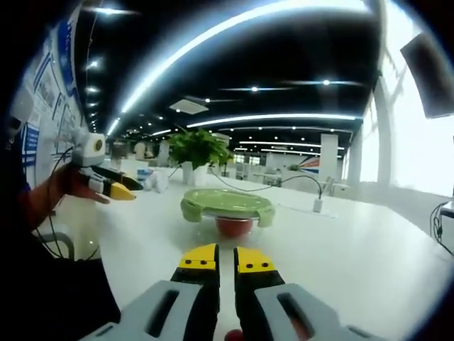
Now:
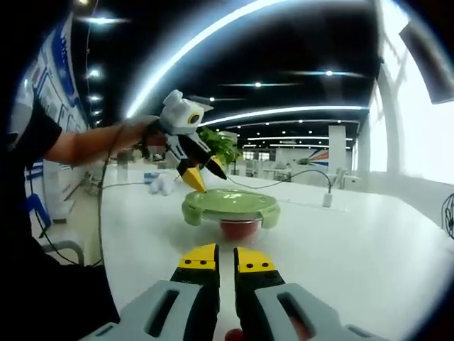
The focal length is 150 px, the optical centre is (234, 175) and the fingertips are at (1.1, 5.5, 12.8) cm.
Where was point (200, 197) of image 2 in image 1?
[199, 195]
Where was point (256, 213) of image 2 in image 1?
[253, 212]
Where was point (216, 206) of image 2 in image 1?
[215, 204]
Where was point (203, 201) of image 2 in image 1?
[203, 199]
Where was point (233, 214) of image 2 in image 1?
[231, 212]
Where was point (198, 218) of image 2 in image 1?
[198, 215]
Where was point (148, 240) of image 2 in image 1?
[145, 236]
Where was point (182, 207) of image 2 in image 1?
[181, 204]
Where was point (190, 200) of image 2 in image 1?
[189, 197]
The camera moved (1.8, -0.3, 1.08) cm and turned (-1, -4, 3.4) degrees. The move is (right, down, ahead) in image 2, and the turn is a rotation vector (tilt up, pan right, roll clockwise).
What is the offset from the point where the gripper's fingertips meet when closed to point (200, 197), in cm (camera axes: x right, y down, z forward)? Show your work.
In image 1: (199, 195)
Lens distortion: small
With the camera's turn undone = (199, 195) rotated by (1, 4, -3.4) degrees = (211, 194)
Disparity in x = 211 - 200 = 11 px
Pixels from centre = 211 - 234 = -23 px
Depth = (focal length × move right - pixels from centre × move ahead) / disparity = (150 × 1.8 - (-23) × 1.08) / 11 = (270 - (-24.84)) / 11 = 294.84 / 11 = 26.8 cm
Right of the camera ≈ -6.3 cm
Down from the camera ≈ 4.0 cm
Offset = (right, down, depth) - fingertips = (-6.3, 4.0, 26.8) - (1.1, 5.5, 12.8) = (-7.4, -1.5, 14.0) cm
If I closed now, would that point be between the fingertips? no
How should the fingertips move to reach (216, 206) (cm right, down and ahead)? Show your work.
In image 1: (215, 204)
Lens distortion: too large to triangulate
Depth by eye ≈ 22.6 cm
Right of the camera ≈ -2.9 cm
Down from the camera ≈ 4.7 cm
Offset = (right, down, depth) - fingertips = (-2.9, 4.7, 22.6) - (1.1, 5.5, 12.8) = (-4.0, -0.8, 9.8) cm
If I closed now, would that point be between the fingertips? no
